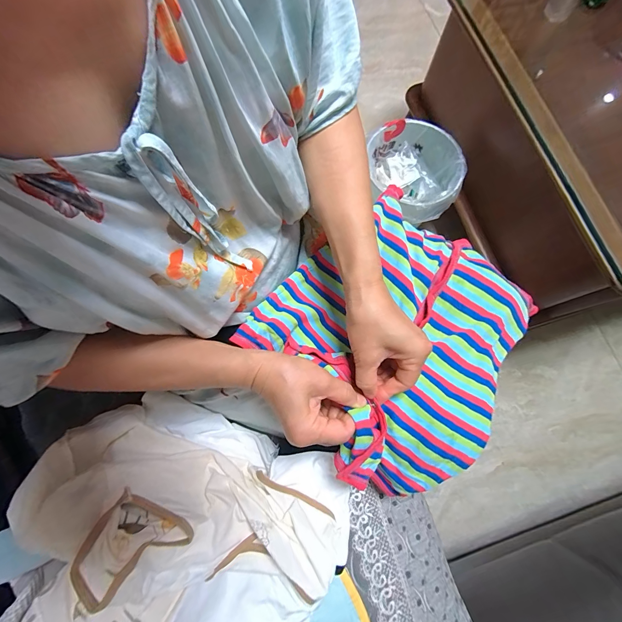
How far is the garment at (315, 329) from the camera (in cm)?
37.2
